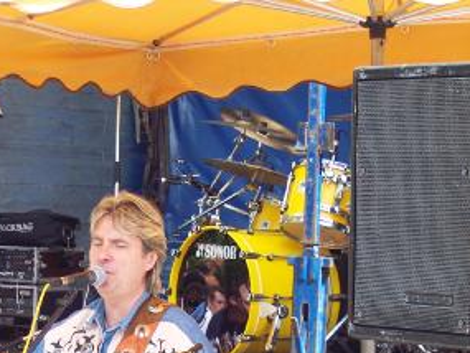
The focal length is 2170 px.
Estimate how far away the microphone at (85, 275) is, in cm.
583.0
